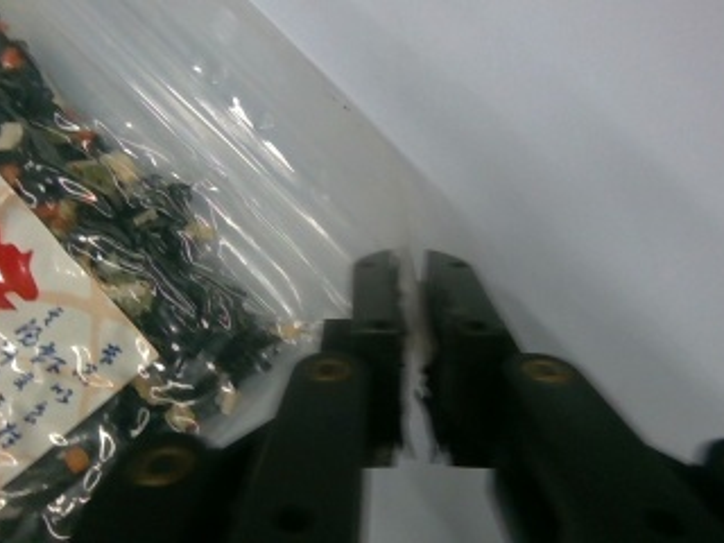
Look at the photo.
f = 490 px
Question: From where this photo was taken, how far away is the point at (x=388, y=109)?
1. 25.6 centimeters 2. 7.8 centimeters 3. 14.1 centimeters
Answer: 3

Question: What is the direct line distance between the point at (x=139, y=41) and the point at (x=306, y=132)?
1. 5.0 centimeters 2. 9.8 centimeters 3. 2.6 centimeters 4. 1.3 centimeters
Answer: 1

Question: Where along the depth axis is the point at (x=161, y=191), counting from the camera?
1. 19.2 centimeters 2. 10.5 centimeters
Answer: 2

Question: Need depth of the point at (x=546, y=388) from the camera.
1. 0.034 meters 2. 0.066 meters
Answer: 2

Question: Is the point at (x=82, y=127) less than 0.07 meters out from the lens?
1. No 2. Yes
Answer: 1

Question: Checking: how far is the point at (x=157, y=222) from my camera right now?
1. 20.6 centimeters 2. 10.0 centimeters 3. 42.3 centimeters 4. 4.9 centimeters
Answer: 2

